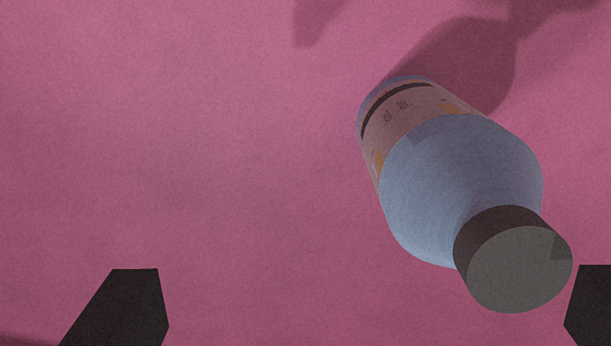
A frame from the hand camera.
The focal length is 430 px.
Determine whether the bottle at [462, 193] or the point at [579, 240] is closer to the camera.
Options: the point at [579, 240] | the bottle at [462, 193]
the bottle at [462, 193]
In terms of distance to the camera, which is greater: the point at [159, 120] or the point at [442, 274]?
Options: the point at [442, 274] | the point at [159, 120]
the point at [442, 274]
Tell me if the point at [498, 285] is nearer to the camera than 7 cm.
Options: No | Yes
No
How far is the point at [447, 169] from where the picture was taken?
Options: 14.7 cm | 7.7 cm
14.7 cm
